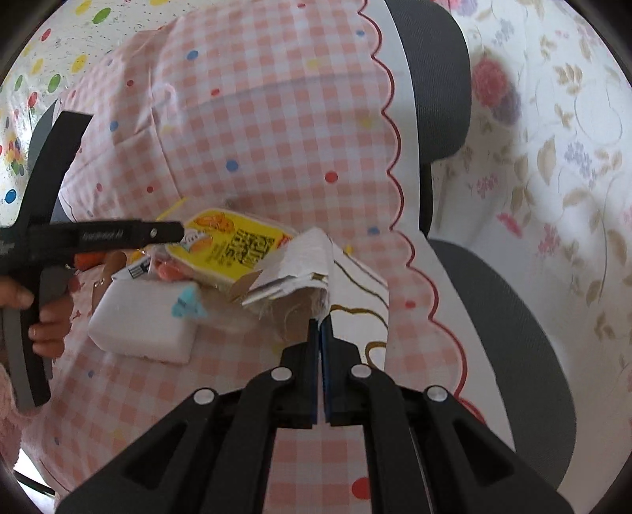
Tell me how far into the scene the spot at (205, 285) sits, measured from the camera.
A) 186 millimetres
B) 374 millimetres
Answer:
A
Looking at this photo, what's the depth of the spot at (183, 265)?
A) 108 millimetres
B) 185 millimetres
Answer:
B
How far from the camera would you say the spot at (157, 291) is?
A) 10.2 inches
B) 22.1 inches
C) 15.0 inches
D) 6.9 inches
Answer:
D
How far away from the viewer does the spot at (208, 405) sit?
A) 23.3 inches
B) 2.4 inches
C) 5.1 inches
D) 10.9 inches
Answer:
B
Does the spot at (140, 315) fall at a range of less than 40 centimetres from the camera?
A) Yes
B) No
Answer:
A
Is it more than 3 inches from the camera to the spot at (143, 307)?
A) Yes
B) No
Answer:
A
